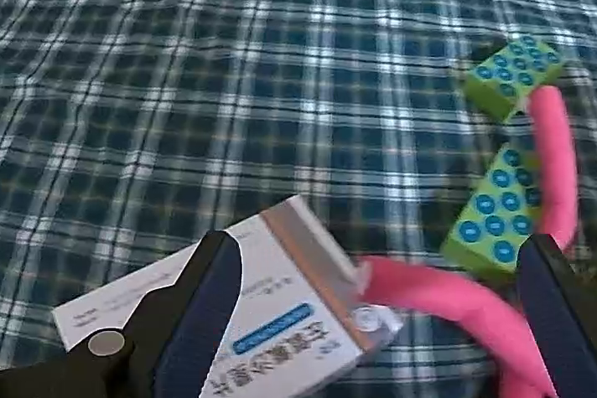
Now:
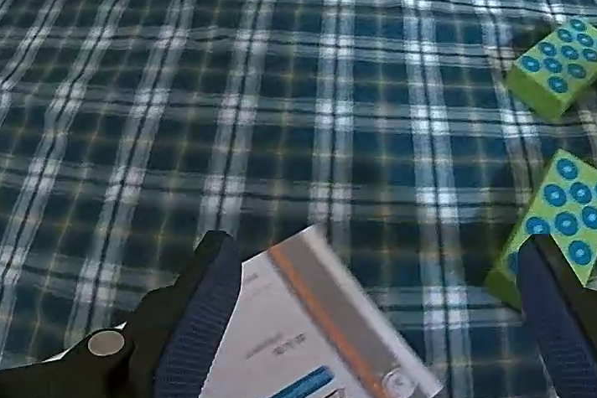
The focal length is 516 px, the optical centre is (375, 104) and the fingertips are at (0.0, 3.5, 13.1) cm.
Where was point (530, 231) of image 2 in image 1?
[479, 207]
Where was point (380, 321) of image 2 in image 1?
[353, 272]
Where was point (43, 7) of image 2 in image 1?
[60, 15]
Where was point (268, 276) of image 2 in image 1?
[260, 232]
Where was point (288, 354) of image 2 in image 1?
[276, 293]
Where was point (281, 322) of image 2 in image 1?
[271, 268]
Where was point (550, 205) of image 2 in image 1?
[496, 186]
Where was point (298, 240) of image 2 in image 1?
[286, 205]
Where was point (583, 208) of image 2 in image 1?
[525, 189]
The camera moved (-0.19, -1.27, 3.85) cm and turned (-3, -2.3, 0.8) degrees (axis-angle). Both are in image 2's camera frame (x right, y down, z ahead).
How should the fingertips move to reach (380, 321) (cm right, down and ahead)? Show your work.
In image 1: (353, 272)
Lens distortion: too large to triangulate
Estimated depth ≈ 13.5 cm
Right of the camera ≈ 0.1 cm
Down from the camera ≈ 6.1 cm
From the fingertips = (right, down, depth) - fingertips = (0.1, 6.1, 13.5) - (0.0, 3.5, 13.1) = (0.1, 2.6, 0.4) cm
Between the fingers? no
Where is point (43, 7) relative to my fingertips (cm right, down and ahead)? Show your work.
In image 1: (60, 15)
Lens distortion: too large to triangulate
Estimated depth ≈ 22.7 cm
Right of the camera ≈ -17.4 cm
Down from the camera ≈ -5.1 cm
From the fingertips = (right, down, depth) - fingertips = (-17.4, -5.1, 22.7) - (0.0, 3.5, 13.1) = (-17.4, -8.6, 9.6) cm
Between the fingers? no
